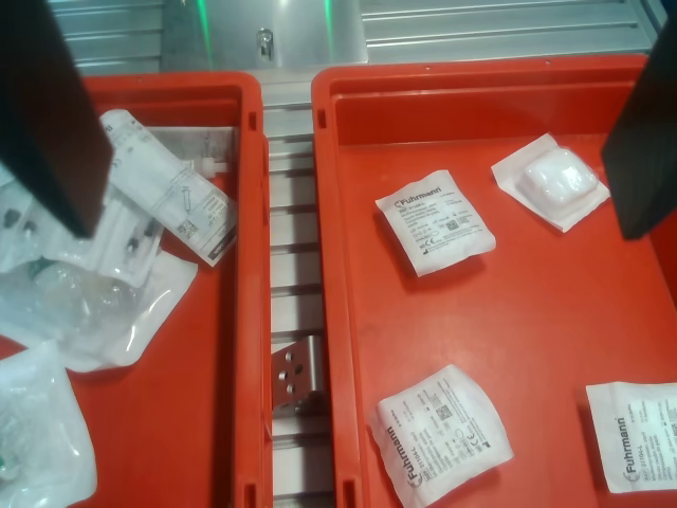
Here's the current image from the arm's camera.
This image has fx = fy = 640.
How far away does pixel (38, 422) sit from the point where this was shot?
About 44.9 cm from the camera.
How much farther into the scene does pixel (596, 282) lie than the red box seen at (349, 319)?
Pixel (596, 282) is 9.9 cm farther back.
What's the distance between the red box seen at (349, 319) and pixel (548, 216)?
22.3 cm
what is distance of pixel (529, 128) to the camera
About 59.2 cm from the camera.
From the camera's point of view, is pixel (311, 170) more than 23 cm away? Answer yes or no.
Yes
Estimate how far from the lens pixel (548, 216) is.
Roughly 54.8 cm.
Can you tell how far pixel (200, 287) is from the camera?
That's 51.6 cm.
